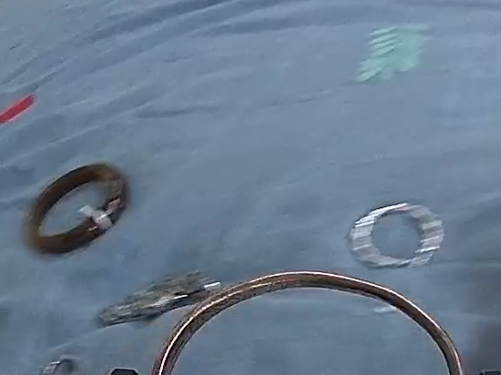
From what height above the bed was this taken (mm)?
About 201 millimeters.

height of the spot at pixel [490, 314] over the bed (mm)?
About 0 millimeters.

